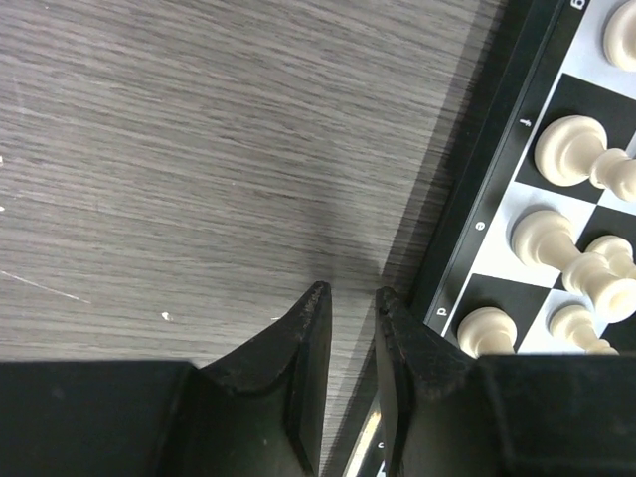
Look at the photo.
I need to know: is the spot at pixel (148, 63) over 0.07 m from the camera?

Yes

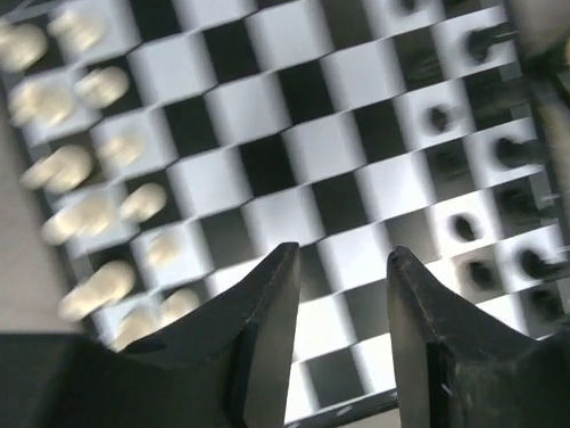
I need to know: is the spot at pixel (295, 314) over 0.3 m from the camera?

No

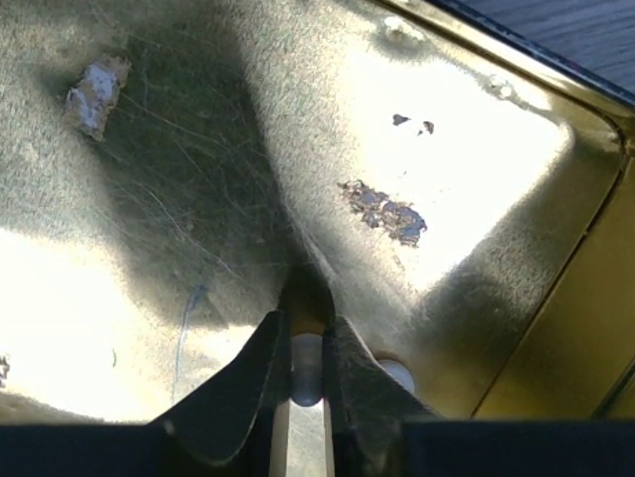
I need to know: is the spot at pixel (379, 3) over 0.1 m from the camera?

Yes

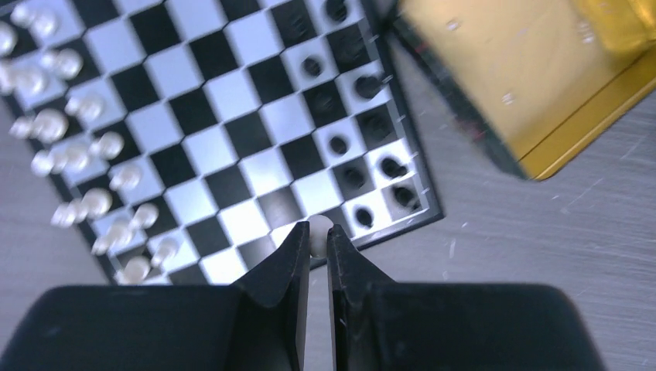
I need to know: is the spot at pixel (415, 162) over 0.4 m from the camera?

No

